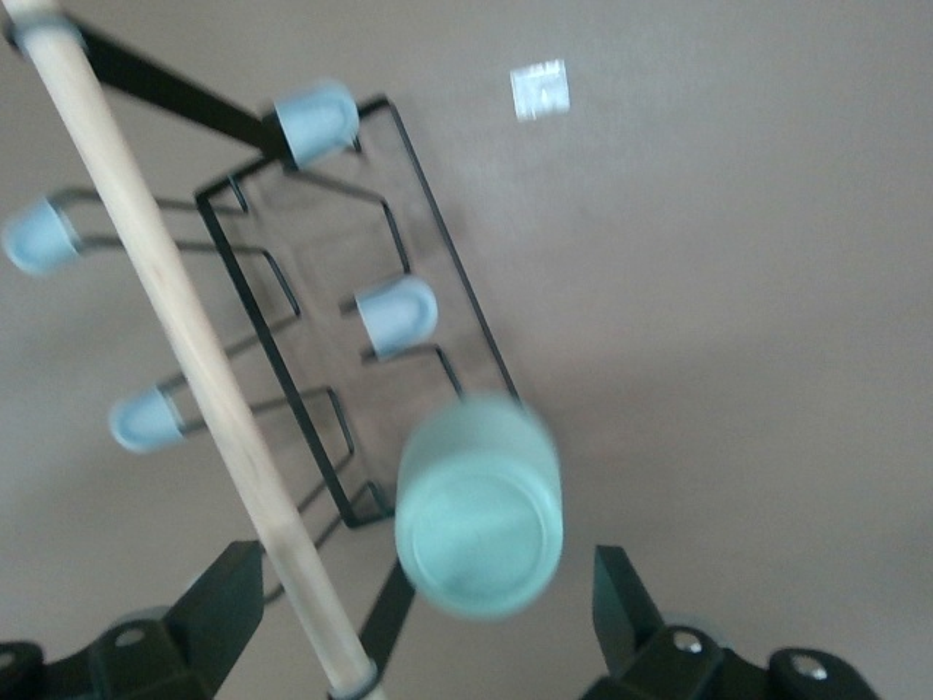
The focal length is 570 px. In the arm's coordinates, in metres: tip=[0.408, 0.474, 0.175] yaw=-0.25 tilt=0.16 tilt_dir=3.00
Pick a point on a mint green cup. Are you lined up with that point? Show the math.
Mint green cup: at (477, 502)
Going straight down, the gripper lands at: (452, 514)
Error right in the picture ≈ 0.008 m
Error up in the picture ≈ 0.004 m
Picture right, in the arm's axes = (cos(yaw), sin(yaw)) = (cos(-0.25), sin(-0.25)) = (0.969, -0.247)
Picture up, in the arm's axes = (-sin(yaw), cos(yaw)) = (0.247, 0.969)
Move = error right × picture right + error up × picture up = 0.008 × (0.969, -0.247) + 0.004 × (0.247, 0.969) = (0.009, 0.002) m
New position = tip + move = (0.408, 0.474) + (0.009, 0.002) = (0.417, 0.476) m
Distance to move = √(0.009² + 0.002²) = 0.009 m
Lined up (within 0.02 m)? 0.009 < 0.02, so yes
